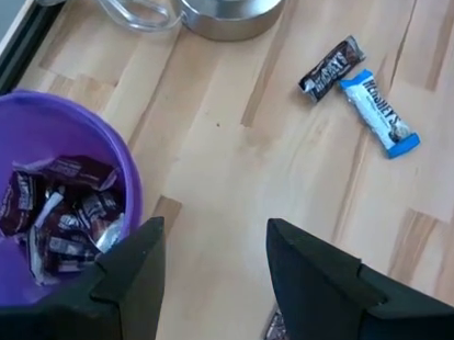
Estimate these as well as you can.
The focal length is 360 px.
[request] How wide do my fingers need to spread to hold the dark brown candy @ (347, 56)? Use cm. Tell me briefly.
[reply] The width of the dark brown candy @ (347, 56) is 2.6 centimeters.
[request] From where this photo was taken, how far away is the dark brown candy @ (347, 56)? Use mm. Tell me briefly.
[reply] The distance from the camera to the dark brown candy @ (347, 56) is 358 millimeters.
